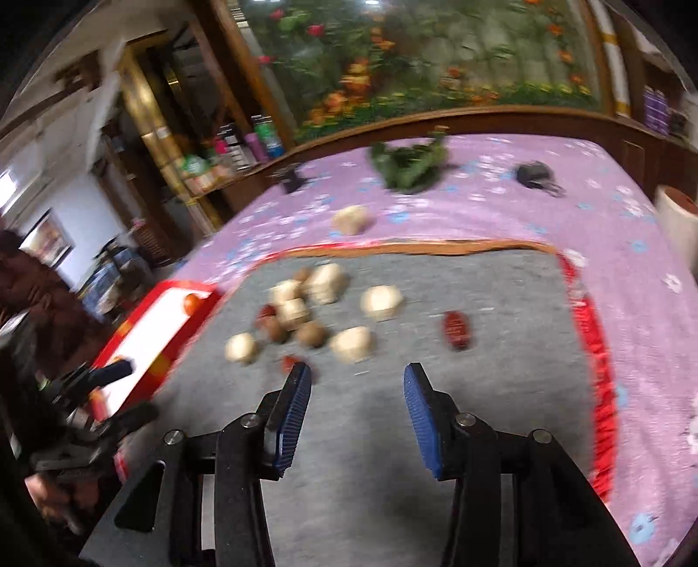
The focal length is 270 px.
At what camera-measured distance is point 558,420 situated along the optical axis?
0.110 metres

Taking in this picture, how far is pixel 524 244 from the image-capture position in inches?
7.77

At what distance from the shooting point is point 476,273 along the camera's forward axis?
0.690 feet

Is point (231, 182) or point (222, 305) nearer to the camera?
point (222, 305)

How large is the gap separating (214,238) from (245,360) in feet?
1.541

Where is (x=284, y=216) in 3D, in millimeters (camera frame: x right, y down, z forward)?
(-140, -165, 494)

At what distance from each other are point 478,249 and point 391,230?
0.392ft

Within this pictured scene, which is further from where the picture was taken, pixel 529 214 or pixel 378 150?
pixel 378 150

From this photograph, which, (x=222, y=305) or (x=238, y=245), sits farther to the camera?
(x=238, y=245)

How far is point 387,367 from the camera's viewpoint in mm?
185

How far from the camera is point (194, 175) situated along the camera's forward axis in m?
1.698

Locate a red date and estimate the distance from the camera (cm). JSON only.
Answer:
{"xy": [457, 330], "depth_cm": 16.9}

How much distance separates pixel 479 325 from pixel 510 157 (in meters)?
0.375

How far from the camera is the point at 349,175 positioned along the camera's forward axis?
21.29 inches

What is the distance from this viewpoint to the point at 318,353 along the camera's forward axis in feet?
0.703

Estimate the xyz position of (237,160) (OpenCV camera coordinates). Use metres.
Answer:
(-0.863, -1.029, 1.638)

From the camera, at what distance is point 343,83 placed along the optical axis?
1.036 metres

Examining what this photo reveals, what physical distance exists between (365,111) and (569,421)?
146.3 centimetres
